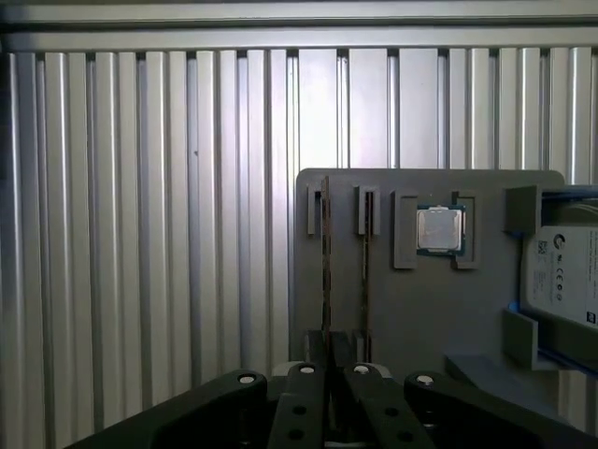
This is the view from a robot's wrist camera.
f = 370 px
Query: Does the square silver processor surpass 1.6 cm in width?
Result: yes
